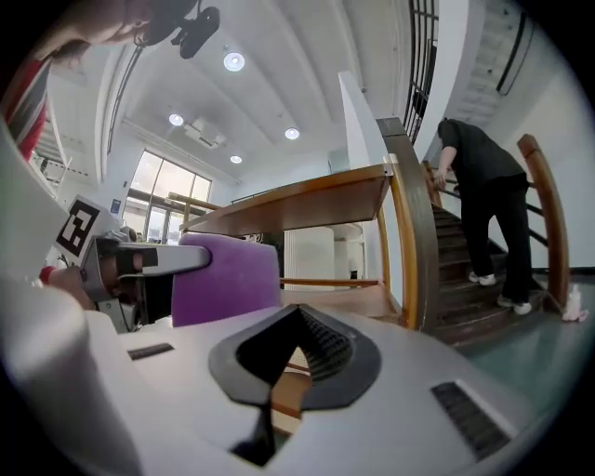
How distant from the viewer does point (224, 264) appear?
15.9cm

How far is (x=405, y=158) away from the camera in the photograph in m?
0.492

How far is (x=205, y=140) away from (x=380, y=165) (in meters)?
5.652

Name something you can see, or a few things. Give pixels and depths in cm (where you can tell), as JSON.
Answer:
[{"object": "cloth", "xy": [226, 273], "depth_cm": 15.9}, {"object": "wooden staircase", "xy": [464, 298]}, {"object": "person", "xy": [482, 177]}]

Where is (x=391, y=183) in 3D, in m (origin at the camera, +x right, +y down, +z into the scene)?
(0.136, -0.080, 0.178)

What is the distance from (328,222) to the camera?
1.455ft

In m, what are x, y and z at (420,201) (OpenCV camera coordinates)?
(0.497, -0.148, 0.460)

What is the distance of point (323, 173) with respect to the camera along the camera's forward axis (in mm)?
4890

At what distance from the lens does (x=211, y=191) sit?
17.827 ft

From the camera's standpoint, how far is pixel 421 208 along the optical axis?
457 millimetres

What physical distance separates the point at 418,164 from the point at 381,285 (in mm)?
563

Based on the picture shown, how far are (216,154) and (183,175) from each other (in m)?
1.684

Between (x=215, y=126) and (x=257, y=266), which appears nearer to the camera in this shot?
(x=257, y=266)

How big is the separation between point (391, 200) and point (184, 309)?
0.696m

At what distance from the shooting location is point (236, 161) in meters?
5.183

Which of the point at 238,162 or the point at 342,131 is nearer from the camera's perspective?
the point at 342,131

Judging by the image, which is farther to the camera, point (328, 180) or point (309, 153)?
point (309, 153)

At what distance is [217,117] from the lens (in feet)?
11.981
